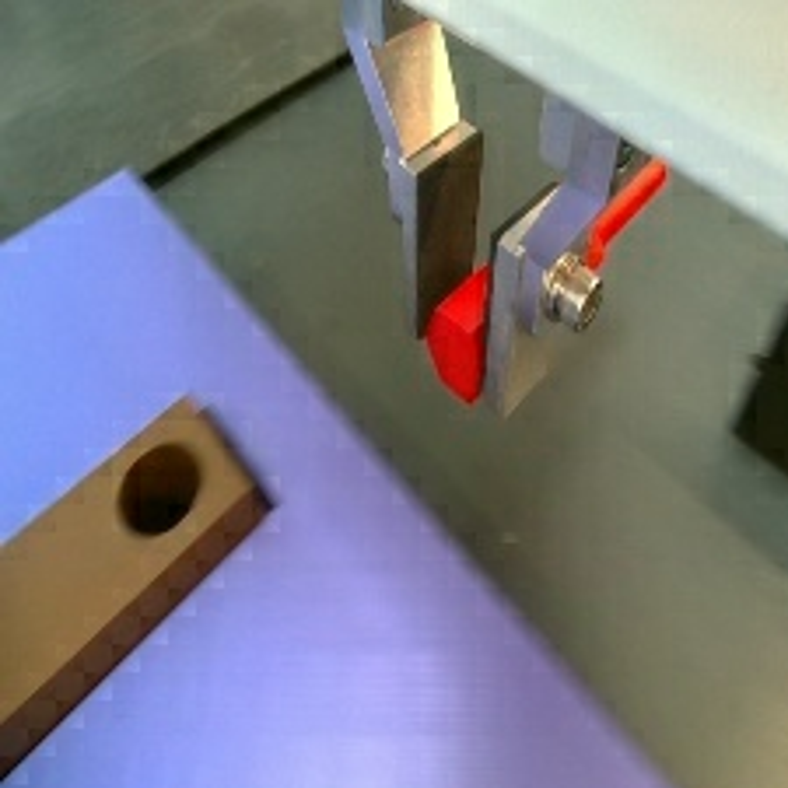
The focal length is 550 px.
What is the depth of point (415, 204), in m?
0.13
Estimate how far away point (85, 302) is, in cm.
16.5
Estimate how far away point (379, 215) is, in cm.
26.6
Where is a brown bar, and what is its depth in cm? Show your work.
Pixel: (124, 562)
Opposite edges: (32, 524), (143, 635)
Apparent size = sqrt((143 - 32)^2 + (635 - 524)^2) = 157 px
Physical size ≈ 3.1 cm
Distance from the camera = focal length * physical size / apparent size = 550 * 3.1 / 157 = 10.9 cm
